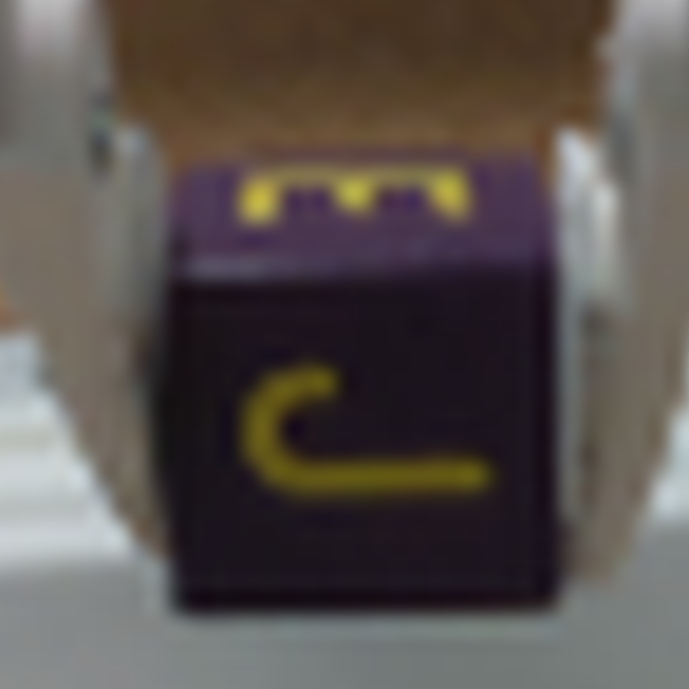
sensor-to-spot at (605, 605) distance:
25.2 centimetres
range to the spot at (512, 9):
38.8 centimetres
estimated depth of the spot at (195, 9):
39.4 centimetres
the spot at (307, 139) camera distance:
34.5 centimetres
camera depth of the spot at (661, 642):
25.4 centimetres
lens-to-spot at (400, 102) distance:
35.6 centimetres
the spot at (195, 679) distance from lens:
24.8 centimetres
